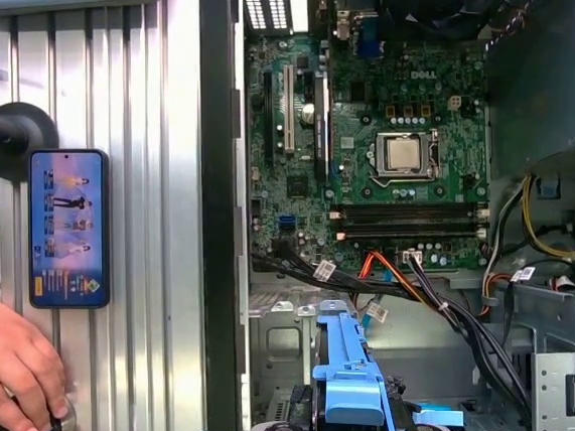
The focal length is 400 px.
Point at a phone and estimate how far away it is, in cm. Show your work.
Position in the image: (67, 178)
Edge pixels: (68, 150), (70, 307)
Size in pixels = √((70 − 68)² + (307 − 150)²) = 157 px
Real size ≈ 16.3 cm
Depth = focal length × real size ÷ size in pixels = 400 × 16.3 ÷ 157 = 41.5 cm
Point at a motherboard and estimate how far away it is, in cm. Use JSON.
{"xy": [368, 156], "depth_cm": 40.7}
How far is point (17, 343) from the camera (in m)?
0.389
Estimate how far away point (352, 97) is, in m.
0.409
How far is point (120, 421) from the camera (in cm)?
42.5
